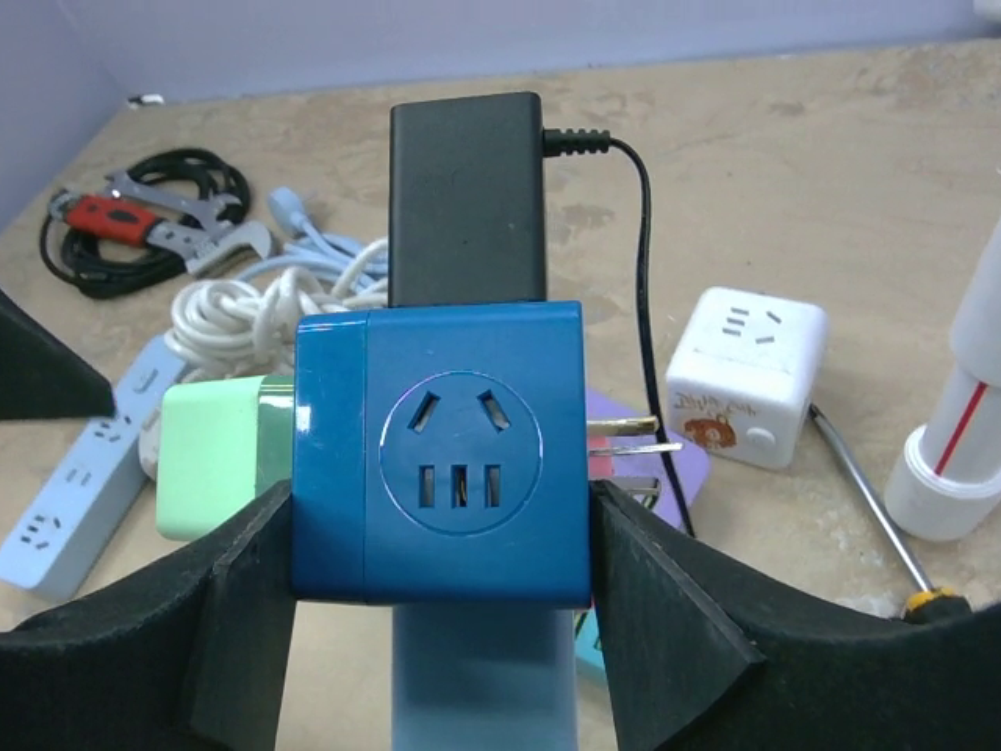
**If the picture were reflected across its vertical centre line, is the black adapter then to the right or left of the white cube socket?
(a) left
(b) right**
b

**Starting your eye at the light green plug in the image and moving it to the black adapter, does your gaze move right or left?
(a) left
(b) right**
b

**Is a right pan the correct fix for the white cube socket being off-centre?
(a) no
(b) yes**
b

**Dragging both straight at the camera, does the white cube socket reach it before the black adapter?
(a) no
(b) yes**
a

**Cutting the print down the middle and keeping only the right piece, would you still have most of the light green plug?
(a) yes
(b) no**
b

